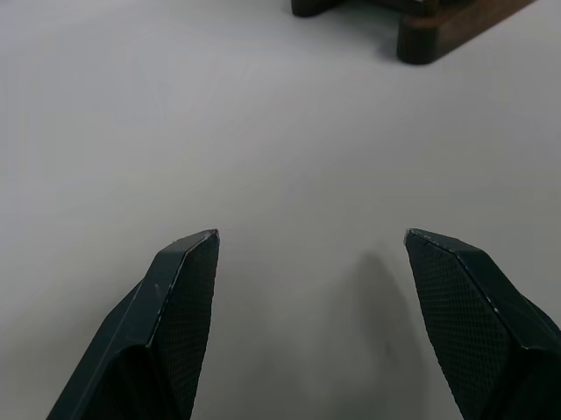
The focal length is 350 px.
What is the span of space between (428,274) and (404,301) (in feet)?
0.069

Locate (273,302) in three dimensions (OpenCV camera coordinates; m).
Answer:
(-0.002, 0.029, 0.112)

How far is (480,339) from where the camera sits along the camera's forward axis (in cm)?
6.5

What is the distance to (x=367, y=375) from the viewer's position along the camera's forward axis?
9.5 cm

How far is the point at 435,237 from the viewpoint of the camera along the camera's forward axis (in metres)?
0.092

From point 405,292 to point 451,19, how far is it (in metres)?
0.150

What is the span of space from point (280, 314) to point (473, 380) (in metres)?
0.057

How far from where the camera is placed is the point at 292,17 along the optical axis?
0.243 m

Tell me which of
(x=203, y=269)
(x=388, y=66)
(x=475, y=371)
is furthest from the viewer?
(x=388, y=66)

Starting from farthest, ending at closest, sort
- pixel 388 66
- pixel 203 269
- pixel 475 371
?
pixel 388 66
pixel 203 269
pixel 475 371

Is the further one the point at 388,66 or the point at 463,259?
the point at 388,66

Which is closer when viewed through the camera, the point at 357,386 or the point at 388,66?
the point at 357,386

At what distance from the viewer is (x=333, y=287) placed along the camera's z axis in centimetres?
11.3

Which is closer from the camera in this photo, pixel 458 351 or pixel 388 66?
pixel 458 351

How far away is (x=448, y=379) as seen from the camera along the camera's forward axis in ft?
0.248

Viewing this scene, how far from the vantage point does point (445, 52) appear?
0.184 meters

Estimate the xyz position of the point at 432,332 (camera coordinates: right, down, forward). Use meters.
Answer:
(0.037, 0.030, 0.084)

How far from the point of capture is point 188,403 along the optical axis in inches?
2.72

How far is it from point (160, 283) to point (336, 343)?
0.192ft

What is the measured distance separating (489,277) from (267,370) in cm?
6.4

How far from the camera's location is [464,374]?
2.75 inches

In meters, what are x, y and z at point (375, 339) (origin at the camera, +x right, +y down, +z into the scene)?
(0.028, 0.038, 0.101)

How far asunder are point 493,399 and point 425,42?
0.171m
